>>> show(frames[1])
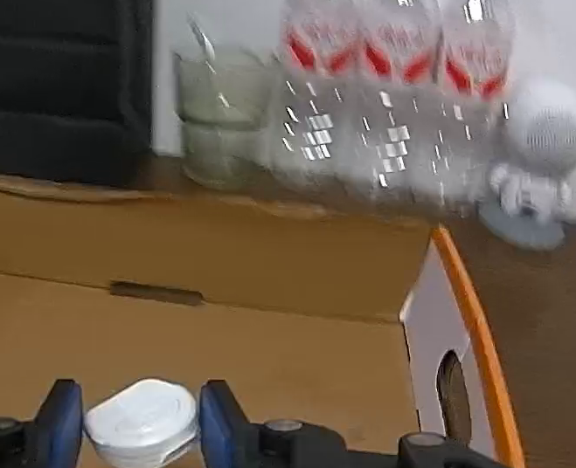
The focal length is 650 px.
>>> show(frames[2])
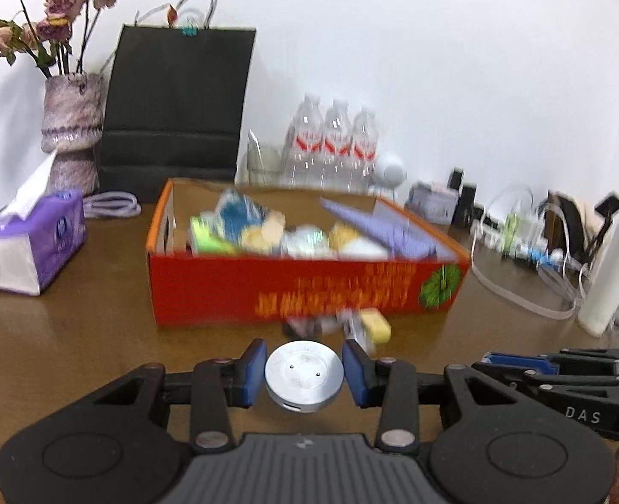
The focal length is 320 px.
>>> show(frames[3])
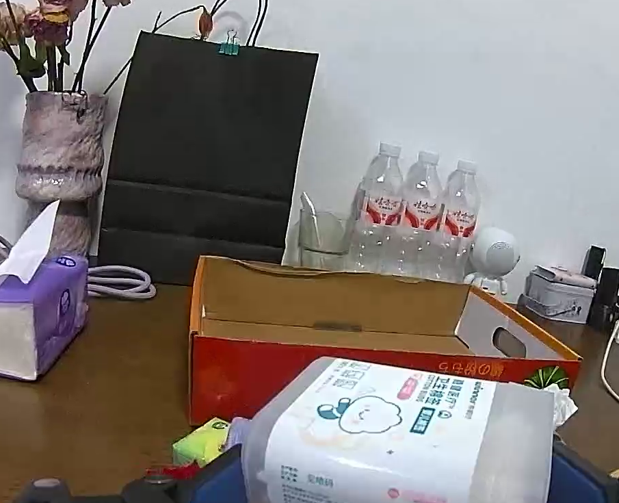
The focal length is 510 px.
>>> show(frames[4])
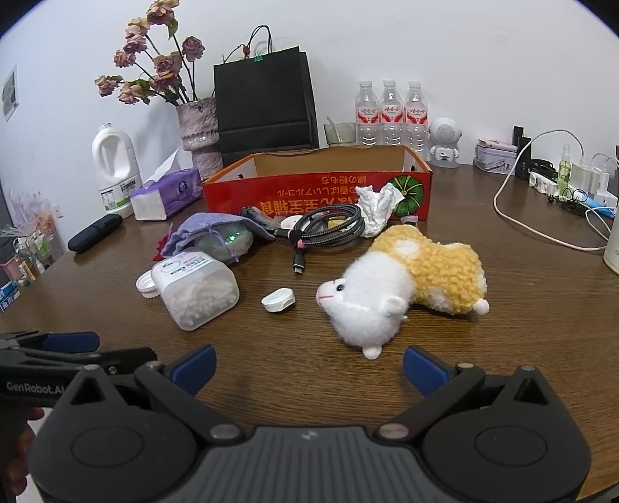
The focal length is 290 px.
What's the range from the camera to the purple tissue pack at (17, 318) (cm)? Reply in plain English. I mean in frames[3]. The depth of the purple tissue pack at (17, 318) is 35.4 centimetres.
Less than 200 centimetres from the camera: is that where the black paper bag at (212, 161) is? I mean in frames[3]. Yes
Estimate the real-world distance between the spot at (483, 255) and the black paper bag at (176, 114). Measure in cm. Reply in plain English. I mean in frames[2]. The estimated distance from the black paper bag at (176, 114) to the spot at (483, 255) is 64.8 centimetres.
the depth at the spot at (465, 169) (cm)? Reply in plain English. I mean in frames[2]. The camera's distance to the spot at (465, 169) comes out to 80.4 centimetres.
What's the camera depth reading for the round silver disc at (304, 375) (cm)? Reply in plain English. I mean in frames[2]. The photo places the round silver disc at (304, 375) at a depth of 13.0 centimetres.
